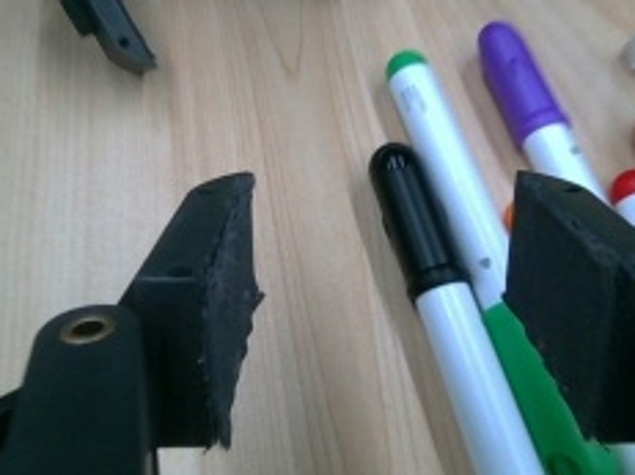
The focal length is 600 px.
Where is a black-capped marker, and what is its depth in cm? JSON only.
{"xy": [416, 218], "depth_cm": 16.2}
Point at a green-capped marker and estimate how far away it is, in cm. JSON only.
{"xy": [438, 141], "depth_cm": 17.6}
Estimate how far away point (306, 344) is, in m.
0.16
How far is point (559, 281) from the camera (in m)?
0.08
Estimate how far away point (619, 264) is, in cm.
7.1
